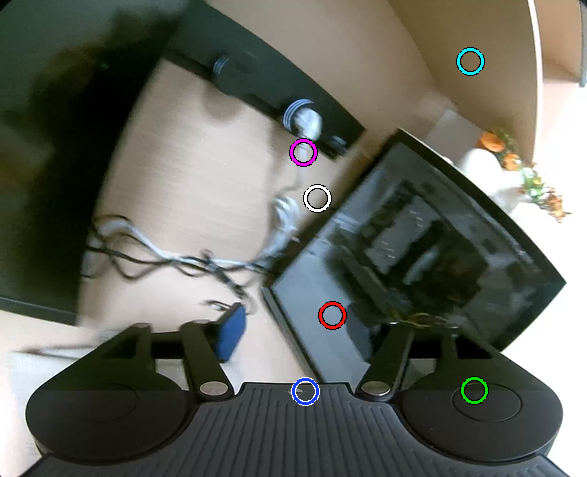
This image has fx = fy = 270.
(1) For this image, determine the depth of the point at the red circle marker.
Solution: The point at the red circle marker appears at a camera distance of 434 millimeters.
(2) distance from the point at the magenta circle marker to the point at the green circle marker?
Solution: Measured point to point, the point at the magenta circle marker and the point at the green circle marker are 351 millimeters apart.
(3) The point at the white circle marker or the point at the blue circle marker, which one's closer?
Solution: Measured from the camera, the closer of the point at the blue circle marker and the point at the white circle marker is the point at the blue circle marker.
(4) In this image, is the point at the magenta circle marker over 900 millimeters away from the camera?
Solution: No
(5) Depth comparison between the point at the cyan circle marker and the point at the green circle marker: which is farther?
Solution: Out of the point at the cyan circle marker and the point at the green circle marker, the one further from the camera is the point at the cyan circle marker.
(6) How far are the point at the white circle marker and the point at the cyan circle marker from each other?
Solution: The 3D distance between the point at the white circle marker and the point at the cyan circle marker comes to 375 millimeters.
